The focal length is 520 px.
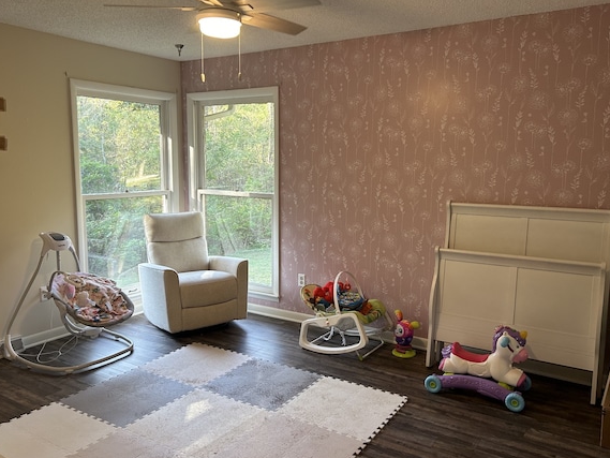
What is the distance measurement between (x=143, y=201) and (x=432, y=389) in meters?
3.26

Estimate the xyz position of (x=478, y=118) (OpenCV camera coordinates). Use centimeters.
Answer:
(124, -79, 365)

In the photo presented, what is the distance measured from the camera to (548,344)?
129 inches

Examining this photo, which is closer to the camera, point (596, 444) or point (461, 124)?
point (596, 444)

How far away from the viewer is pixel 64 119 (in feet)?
13.8

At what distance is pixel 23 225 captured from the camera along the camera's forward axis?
13.0ft

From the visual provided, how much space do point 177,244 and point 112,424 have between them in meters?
2.08

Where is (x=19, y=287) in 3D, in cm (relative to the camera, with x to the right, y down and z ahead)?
(-220, 45, 400)

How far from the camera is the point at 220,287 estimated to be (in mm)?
4341

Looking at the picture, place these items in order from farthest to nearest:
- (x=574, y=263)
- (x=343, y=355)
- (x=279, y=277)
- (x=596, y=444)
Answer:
(x=279, y=277)
(x=343, y=355)
(x=574, y=263)
(x=596, y=444)

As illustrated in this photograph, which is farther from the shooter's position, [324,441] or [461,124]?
[461,124]

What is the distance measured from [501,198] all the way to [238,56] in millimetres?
2698

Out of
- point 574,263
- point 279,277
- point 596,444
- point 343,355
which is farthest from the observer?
point 279,277

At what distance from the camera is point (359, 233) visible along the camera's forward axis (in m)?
4.28

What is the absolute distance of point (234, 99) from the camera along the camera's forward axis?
4966mm

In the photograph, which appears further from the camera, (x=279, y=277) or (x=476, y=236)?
(x=279, y=277)

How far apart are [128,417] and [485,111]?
3.04 metres

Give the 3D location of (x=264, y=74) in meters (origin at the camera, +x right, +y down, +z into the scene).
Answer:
(-0.37, -1.39, 4.64)

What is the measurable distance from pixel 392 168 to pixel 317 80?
3.33 feet

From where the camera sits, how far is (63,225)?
4273 mm

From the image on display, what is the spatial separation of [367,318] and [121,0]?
8.89ft

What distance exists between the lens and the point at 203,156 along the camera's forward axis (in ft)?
17.2

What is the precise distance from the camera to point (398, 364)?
3.72 meters
